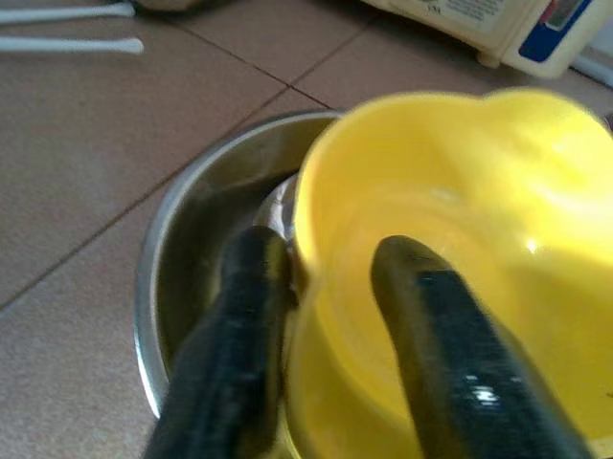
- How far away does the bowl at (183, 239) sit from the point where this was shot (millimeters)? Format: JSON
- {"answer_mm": 125}
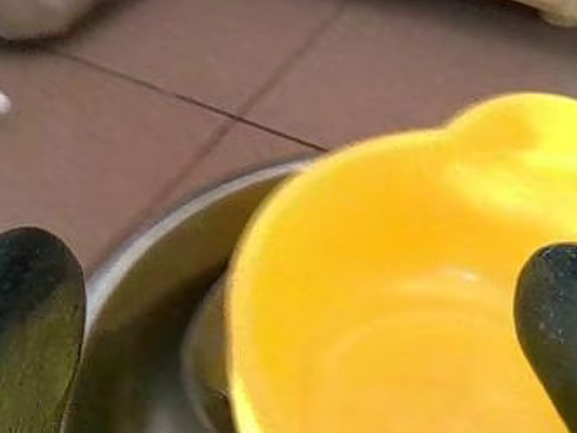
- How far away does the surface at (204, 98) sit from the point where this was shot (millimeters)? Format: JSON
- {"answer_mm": 263}
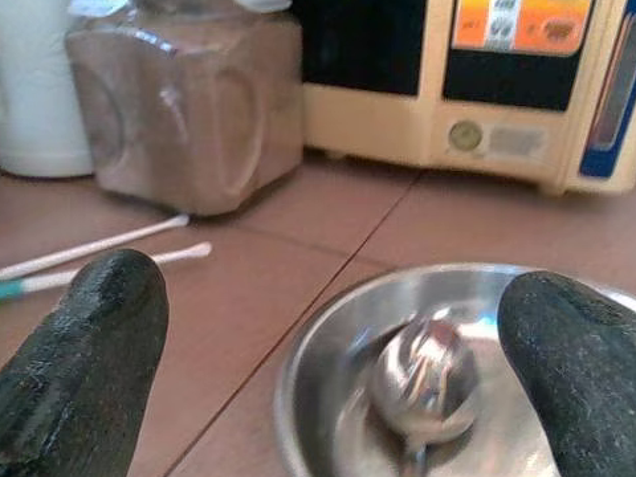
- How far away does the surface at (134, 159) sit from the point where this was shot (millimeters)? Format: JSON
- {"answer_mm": 317}
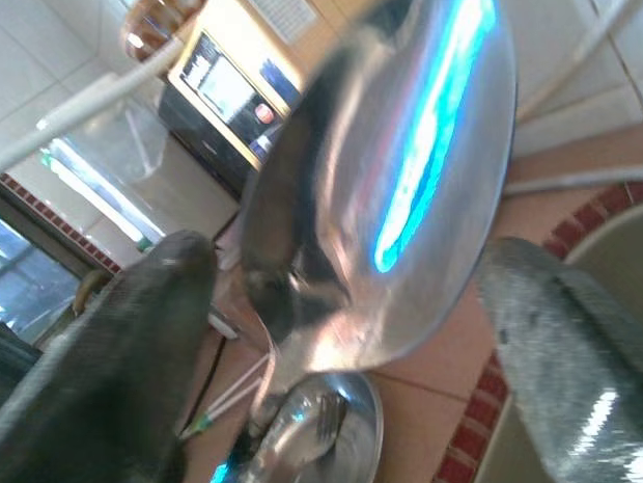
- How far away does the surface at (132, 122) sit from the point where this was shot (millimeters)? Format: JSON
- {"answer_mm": 476}
